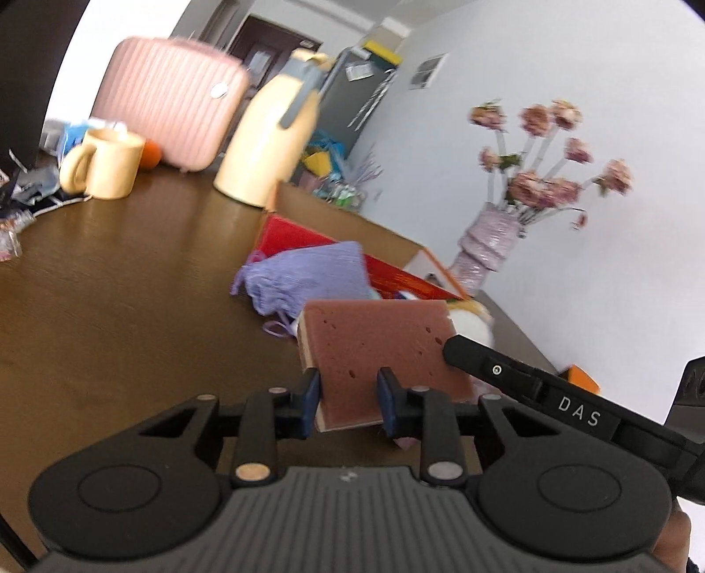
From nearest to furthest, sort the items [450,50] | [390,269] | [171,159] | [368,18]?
[390,269] < [171,159] < [450,50] < [368,18]

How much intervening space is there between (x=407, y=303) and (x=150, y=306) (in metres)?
0.209

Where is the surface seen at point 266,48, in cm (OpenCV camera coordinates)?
(-118.3, -345.4, 354.2)

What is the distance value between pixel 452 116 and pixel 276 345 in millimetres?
1767

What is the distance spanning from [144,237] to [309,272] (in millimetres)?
197

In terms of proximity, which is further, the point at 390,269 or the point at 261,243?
the point at 390,269

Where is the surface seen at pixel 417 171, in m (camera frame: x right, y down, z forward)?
(0.377, -0.706, 1.757)

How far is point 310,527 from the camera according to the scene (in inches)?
1.75

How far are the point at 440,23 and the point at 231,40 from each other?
2945 mm

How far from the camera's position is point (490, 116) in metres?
0.542

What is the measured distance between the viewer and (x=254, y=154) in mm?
537

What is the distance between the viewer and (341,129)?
9.604ft

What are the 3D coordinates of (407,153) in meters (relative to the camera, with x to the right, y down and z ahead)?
(0.361, -0.905, 1.941)

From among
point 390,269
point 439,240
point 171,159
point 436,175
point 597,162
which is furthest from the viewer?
point 436,175

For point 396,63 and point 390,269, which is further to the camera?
point 396,63

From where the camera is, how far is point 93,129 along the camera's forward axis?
1.014 ft

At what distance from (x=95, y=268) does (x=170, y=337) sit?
0.361ft

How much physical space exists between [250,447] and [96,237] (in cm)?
32.8

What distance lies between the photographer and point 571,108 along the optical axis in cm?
52.6

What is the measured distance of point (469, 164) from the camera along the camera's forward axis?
1.345 m

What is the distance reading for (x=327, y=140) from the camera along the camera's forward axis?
2.638 m

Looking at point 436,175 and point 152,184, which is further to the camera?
point 436,175

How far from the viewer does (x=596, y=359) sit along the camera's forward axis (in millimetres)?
626
